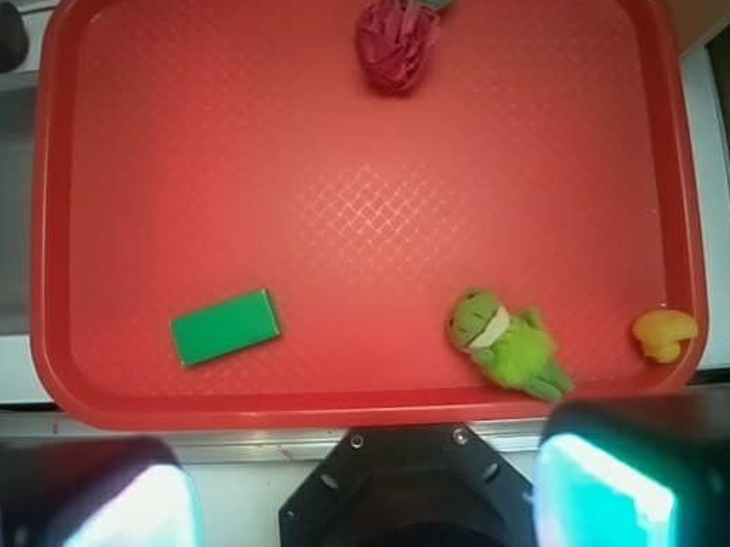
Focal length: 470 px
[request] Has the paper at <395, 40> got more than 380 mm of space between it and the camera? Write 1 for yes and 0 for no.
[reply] 0
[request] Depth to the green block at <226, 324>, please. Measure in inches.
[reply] around 10.9 in
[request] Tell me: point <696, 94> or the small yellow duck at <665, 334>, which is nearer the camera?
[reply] the small yellow duck at <665, 334>
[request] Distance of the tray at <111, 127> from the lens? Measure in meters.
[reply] around 0.299 m
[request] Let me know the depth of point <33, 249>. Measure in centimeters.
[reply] around 27.9 cm
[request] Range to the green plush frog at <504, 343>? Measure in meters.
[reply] around 0.265 m
